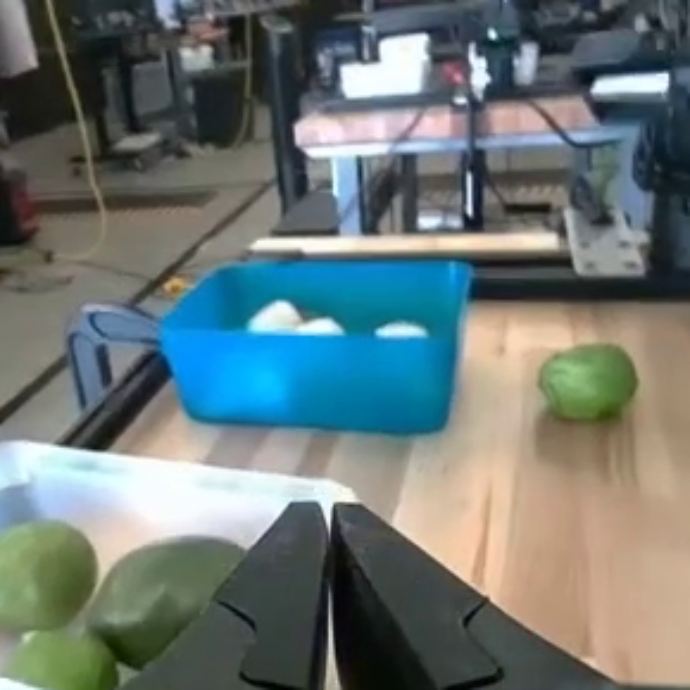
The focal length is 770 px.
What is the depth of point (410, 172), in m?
2.604
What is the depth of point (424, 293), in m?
0.523
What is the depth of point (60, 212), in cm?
496.4
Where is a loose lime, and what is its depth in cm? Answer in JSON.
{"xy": [588, 381], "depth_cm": 43.4}
